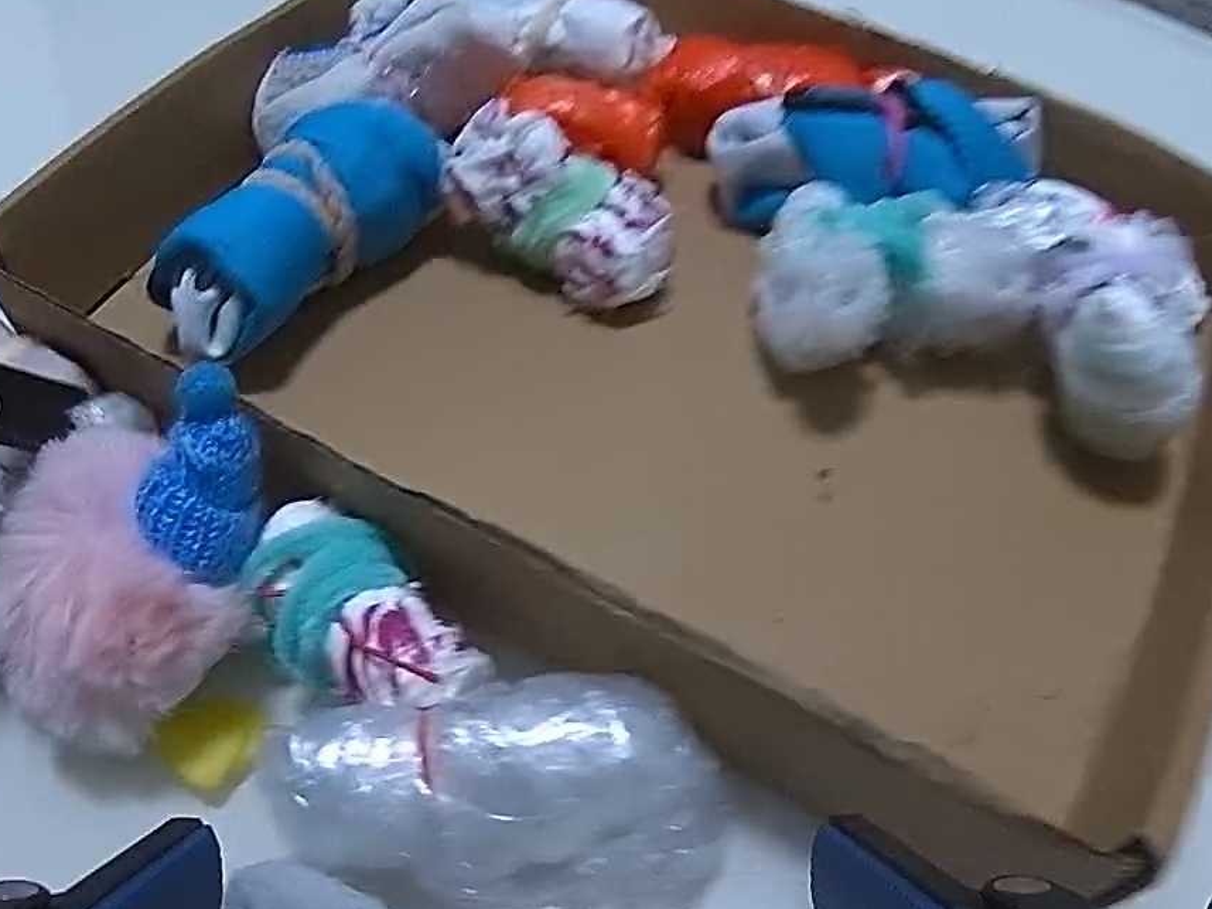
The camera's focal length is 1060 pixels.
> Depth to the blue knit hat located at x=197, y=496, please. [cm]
20.7 centimetres
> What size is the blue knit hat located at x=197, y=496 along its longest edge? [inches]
1.4 inches
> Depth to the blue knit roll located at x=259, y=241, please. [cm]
25.7 centimetres
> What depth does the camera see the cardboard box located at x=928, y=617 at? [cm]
23.0 centimetres
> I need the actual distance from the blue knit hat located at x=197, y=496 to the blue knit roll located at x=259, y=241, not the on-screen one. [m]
0.087 metres
